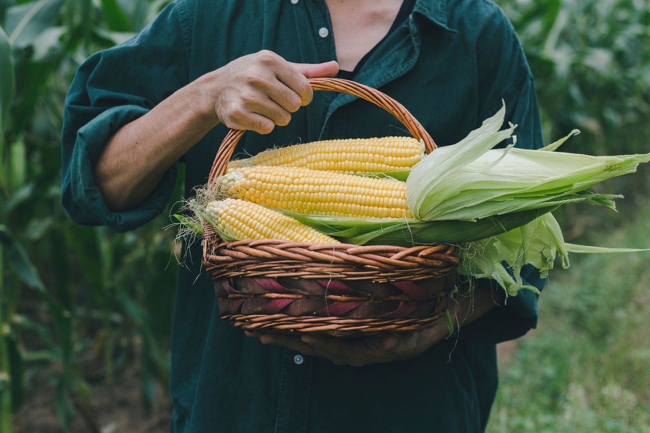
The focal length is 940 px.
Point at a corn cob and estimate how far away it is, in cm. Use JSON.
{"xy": [343, 156], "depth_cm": 101.2}
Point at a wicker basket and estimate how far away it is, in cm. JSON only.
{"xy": [330, 267], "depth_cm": 89.6}
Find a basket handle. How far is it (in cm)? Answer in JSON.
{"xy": [334, 88], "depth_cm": 99.5}
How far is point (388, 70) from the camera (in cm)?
109.2
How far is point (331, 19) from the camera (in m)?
1.136
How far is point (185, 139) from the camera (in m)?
1.022
